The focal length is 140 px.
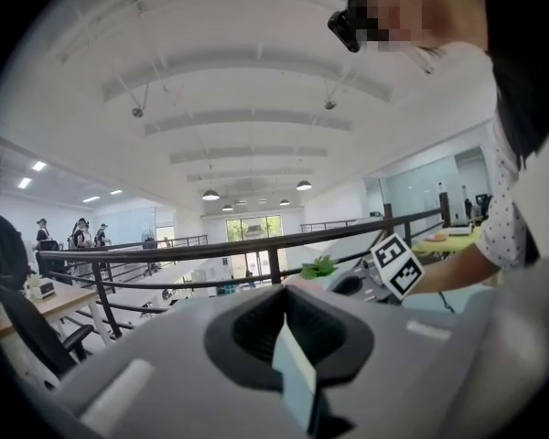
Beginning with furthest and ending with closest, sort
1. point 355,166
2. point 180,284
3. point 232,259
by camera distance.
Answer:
point 232,259, point 355,166, point 180,284

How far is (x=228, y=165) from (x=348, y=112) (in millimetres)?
4743

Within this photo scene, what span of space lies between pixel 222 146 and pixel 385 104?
5051 millimetres

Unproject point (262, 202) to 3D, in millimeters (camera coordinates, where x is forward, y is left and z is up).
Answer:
(6926, 626, 856)

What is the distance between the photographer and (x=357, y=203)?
4.220 m

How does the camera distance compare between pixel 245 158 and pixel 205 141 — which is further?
pixel 245 158

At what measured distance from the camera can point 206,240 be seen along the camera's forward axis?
266.72 inches

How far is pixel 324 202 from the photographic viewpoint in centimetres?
587.7

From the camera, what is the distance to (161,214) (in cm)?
521.9

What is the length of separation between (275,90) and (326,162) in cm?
404.9

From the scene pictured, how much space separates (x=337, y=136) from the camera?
161.15 inches

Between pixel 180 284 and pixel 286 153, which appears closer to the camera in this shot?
pixel 180 284

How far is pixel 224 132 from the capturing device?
3531mm

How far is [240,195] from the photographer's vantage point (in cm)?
686.0

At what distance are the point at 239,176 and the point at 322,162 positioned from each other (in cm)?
381.5

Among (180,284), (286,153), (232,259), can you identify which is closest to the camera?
(180,284)

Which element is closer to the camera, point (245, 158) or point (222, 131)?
point (222, 131)

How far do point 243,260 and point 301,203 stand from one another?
475.4 cm

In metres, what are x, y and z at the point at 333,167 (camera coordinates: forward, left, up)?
(5.150, -2.402, 2.125)

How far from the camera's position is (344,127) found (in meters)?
3.473

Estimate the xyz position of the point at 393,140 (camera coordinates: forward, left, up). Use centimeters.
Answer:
(240.4, -290.1, 194.9)

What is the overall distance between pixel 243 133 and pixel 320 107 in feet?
7.636

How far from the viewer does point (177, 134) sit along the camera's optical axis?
3.161m
